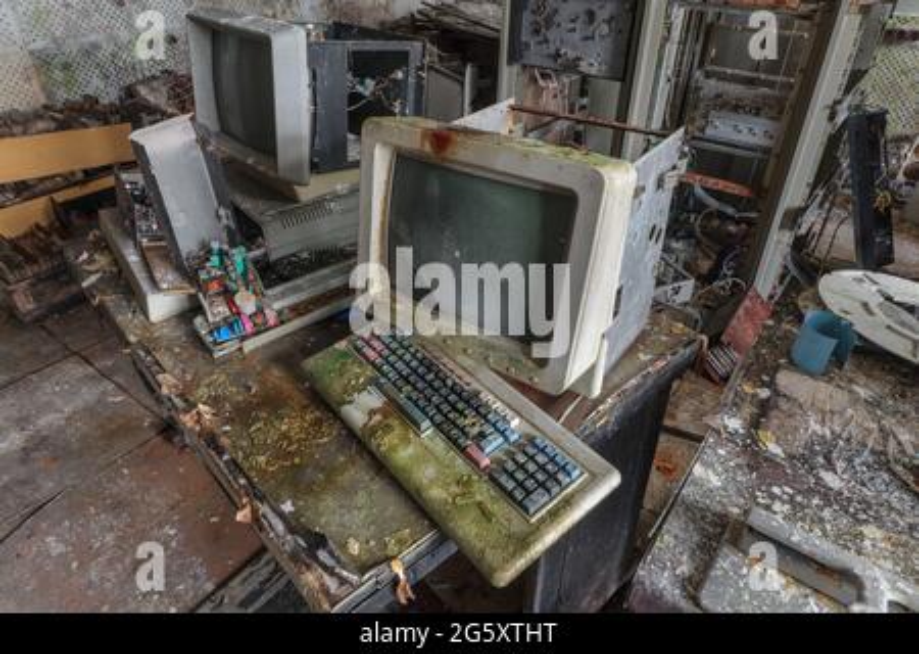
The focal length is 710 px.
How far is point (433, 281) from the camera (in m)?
1.10
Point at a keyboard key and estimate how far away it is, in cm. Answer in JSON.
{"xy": [405, 407], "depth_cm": 99.9}
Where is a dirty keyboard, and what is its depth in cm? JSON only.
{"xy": [460, 450], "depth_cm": 94.9}
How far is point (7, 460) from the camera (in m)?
1.44
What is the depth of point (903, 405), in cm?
133.0
